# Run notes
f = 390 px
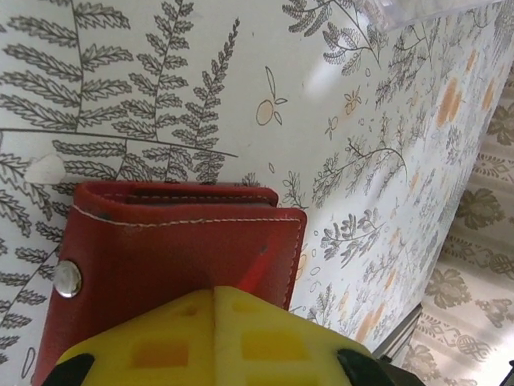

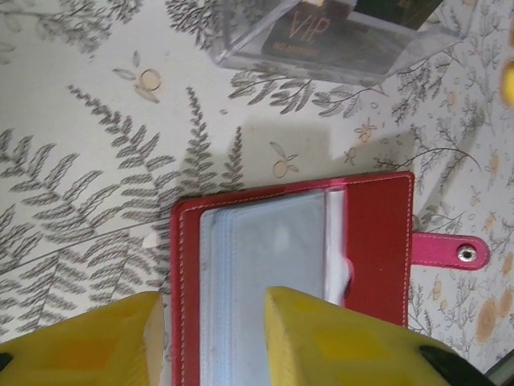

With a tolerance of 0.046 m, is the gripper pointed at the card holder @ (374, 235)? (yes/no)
No.
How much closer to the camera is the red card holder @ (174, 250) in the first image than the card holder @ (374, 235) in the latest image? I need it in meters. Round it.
0.13 m.
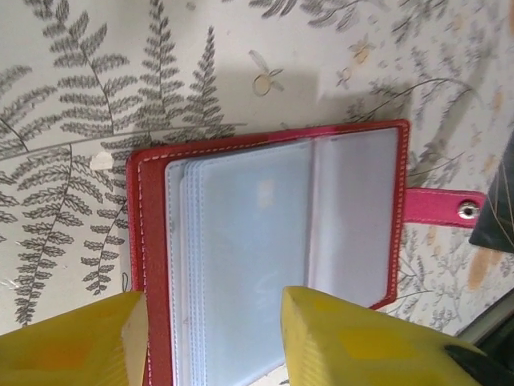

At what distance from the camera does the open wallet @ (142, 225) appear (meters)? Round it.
0.12 m.
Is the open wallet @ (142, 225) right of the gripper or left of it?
Left.
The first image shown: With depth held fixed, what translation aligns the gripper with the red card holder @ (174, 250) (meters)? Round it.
Left 0.01 m and up 0.02 m.
